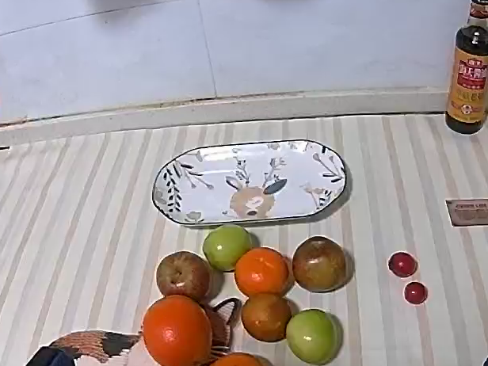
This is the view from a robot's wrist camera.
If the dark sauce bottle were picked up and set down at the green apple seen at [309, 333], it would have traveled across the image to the left.
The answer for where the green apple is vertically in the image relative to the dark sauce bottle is down.
